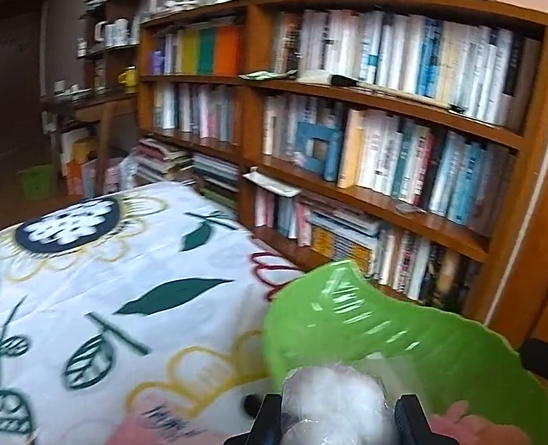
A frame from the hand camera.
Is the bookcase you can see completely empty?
No, its shelves are filled with books.
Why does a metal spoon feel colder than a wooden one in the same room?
Metal conducts heat away from your skin faster than wood does.
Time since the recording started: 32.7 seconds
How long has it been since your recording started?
32.7 seconds.
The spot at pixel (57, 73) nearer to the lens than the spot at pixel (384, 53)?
No
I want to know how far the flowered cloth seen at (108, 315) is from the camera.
Its depth is about 30.8 cm.
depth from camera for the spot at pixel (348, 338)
28.0 cm.
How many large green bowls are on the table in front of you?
Just one.
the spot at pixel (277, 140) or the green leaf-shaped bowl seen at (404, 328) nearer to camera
The green leaf-shaped bowl seen at (404, 328) is closer to the camera.
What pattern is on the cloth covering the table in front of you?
It has large flowers and leaves printed on a white background.
